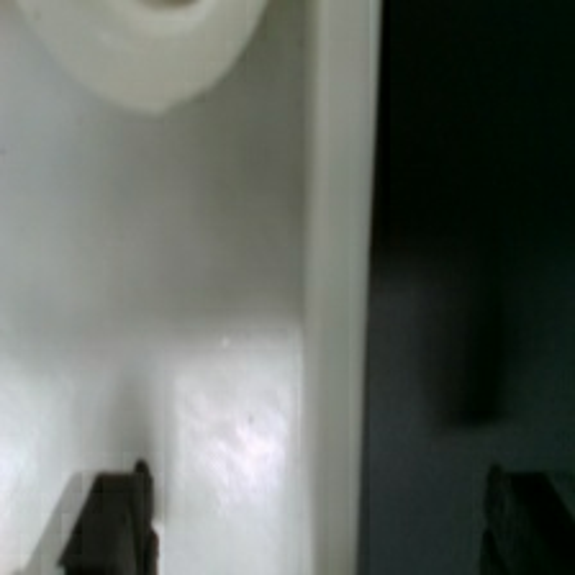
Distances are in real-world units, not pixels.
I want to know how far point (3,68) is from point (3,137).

0.8 cm

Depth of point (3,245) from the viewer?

8.8 cm

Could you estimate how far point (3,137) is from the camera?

8.3 cm

